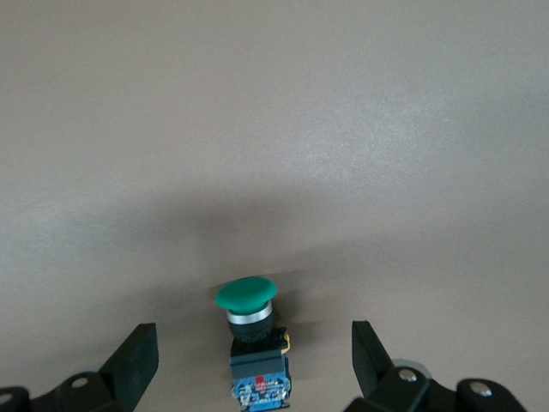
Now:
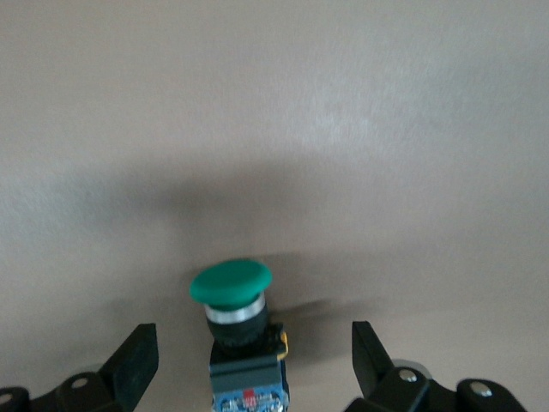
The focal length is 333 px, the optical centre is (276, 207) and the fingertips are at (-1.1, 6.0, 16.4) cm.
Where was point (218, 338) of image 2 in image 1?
[236, 336]
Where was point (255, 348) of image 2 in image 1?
[264, 344]
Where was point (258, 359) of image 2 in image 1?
[266, 352]
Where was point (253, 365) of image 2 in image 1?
[263, 357]
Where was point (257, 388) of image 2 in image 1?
[266, 375]
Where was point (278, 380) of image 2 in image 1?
[282, 369]
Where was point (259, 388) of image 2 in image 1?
[268, 375]
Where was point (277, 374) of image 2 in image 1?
[281, 365]
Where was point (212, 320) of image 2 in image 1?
[231, 321]
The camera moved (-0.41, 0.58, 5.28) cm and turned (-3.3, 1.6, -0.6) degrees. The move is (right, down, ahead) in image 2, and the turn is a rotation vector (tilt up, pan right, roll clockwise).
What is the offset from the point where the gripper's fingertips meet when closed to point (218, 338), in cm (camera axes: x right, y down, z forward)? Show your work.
Match in image 1: (236, 336)
Lens distortion: small
With the camera's turn undone = (236, 336) rotated by (3.3, -1.6, 0.6) degrees = (226, 314)
Disparity in y = 314 − 338 = -24 px
Pixels from centre = 314 − 207 = 107 px
Depth = (focal length × move down − pixels from centre × move ahead) / disparity = (333 × 0.58 − 107 × 5.28) / (-24) = (193.14 − 564.96) / (-24) = -371.82 / (-24) = 15.5 cm
Right of the camera = (x − centre x) × depth / focal length = (218 − 276) × 15.5 / 333 = -2.7 cm
Down from the camera = (y − centre y) × depth / focal length = (338 − 207) × 15.5 / 333 = 6.1 cm
From the fingertips = (right, down, depth) − fingertips = (-2.7, 6.1, 15.5) − (-1.1, 6.0, 16.4) = (-1.6, 0.1, -0.9) cm
If I closed now, would that point be between the fingertips? yes
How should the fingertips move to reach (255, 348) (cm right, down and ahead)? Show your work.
Match in image 1: (264, 344)
Lens distortion: small
With the camera's turn undone = (264, 344) rotated by (3.3, -1.6, 0.6) degrees = (254, 322)
Disparity in y = 322 − 348 = -26 px
Pixels from centre = 322 − 207 = 115 px
Depth = (focal length × move down − pixels from centre × move ahead) / disparity = (333 × 0.58 − 115 × 5.28) / (-26) = (193.14 − 607.2) / (-26) = -414.06 / (-26) = 15.9 cm
Right of the camera = (x − centre x) × depth / focal length = (255 − 276) × 15.9 / 333 = -1.0 cm
Down from the camera = (y − centre y) × depth / focal length = (348 − 207) × 15.9 / 333 = 6.7 cm
From the fingertips = (right, down, depth) − fingertips = (-1.0, 6.7, 15.9) − (-1.1, 6.0, 16.4) = (0.1, 0.7, -0.5) cm
If I closed now, would that point be between the fingertips? yes
